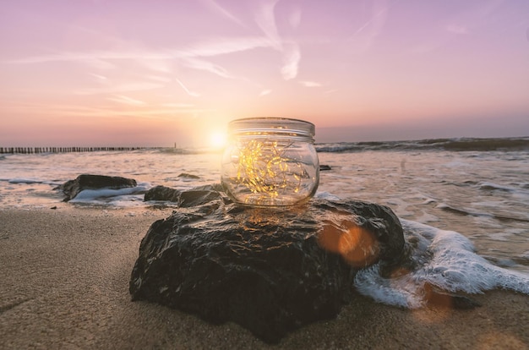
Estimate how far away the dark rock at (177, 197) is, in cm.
75.2
